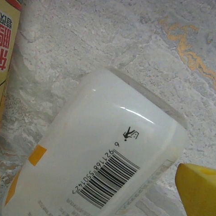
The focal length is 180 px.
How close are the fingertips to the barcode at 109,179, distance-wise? It's 0.022 m.
